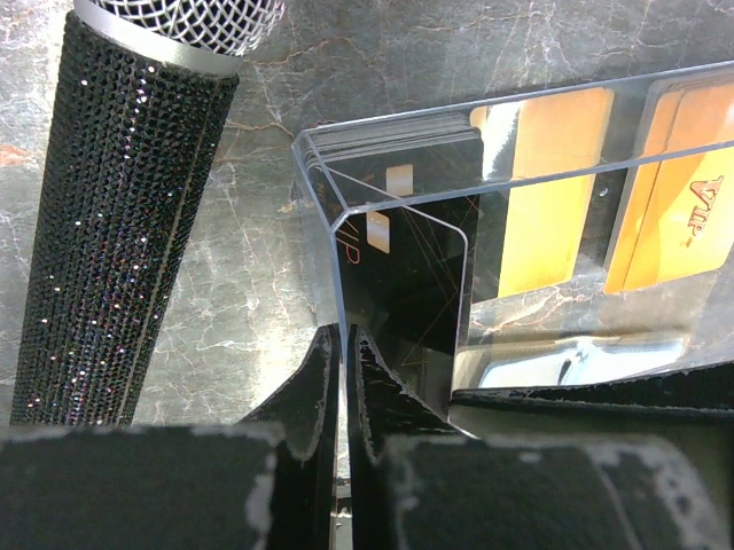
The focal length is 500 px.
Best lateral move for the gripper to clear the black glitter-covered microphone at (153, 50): right.
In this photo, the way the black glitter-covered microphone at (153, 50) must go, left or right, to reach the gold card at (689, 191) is right.
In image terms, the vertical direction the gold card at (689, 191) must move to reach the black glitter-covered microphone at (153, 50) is up.
